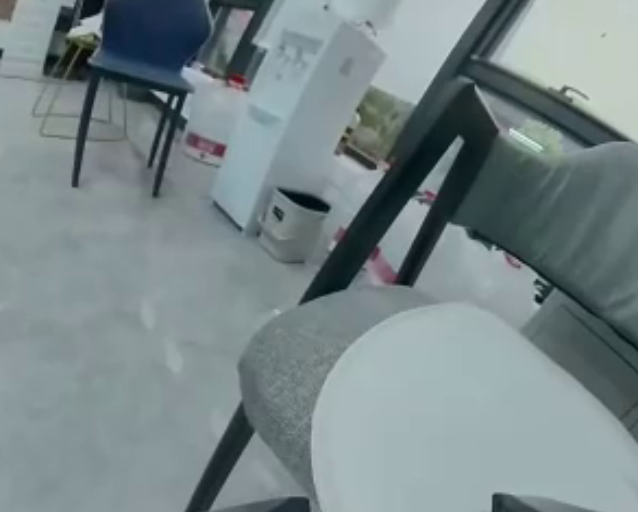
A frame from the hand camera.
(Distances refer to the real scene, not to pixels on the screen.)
How far would I have to move to get from pixel (292, 225) to pixel (242, 118) in a straight line? No need to be exact.
0.5 meters.
How far would I have to move to get from pixel (549, 338) to pixel (606, 166) in a straight line? No need to be exact.
0.4 meters.
How far would I have to move to get from pixel (249, 181) to pixel (545, 79) in a straight line? No need to be exact.
1.3 meters.
So how far away from us is pixel (545, 79) in this picture? No need to be exact.
1.2 meters.
Work out which of pixel (606, 166) and pixel (549, 338) is closer to the camera.
Pixel (606, 166).
What's the range from the camera to pixel (292, 225)? No need to be exact.
1.3 meters.
Depth estimate for pixel (242, 118), please. No need to be exact.
1.4 meters.
Am I right that pixel (249, 181) is closer to the camera than pixel (168, 336), or not?
No.
